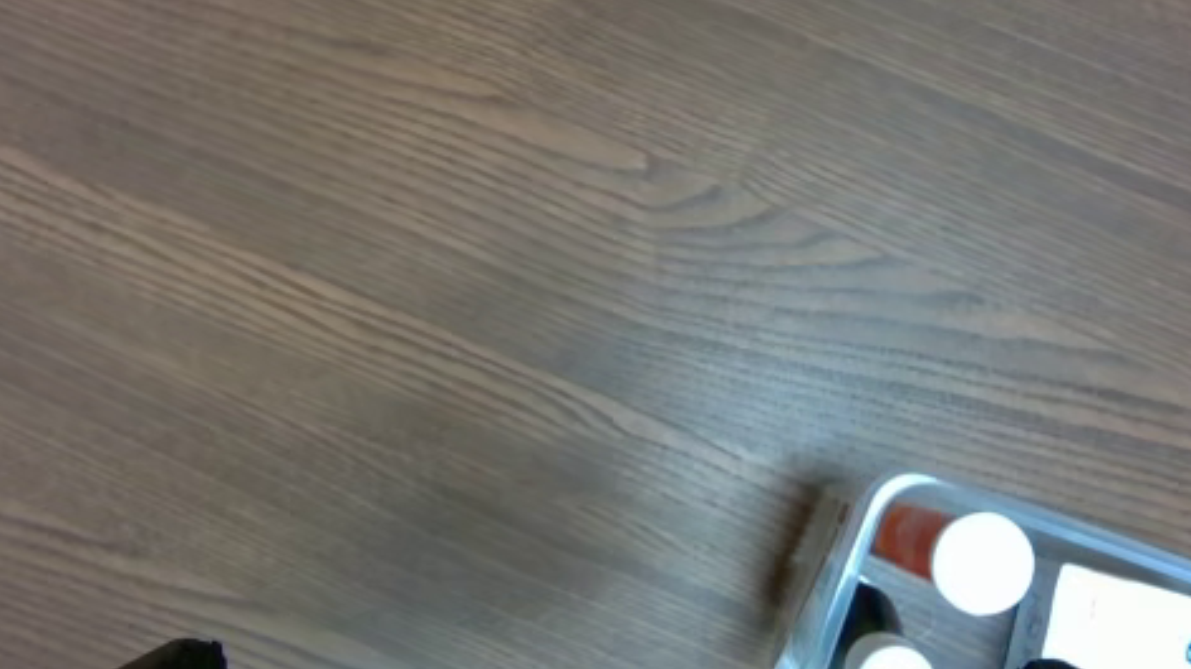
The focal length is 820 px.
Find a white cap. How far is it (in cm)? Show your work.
Location: (980, 549)
Edge pixels: (932, 564), (1033, 564)
Size in the image = 1033 - 932 = 101 px
Physical size: about 3.5 cm
Distance = focal length * physical size / size in the image = 820 * 3.5 / 101 = 28.4 cm
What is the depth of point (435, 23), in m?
0.42
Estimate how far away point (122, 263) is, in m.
0.41
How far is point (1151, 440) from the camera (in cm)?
42.2
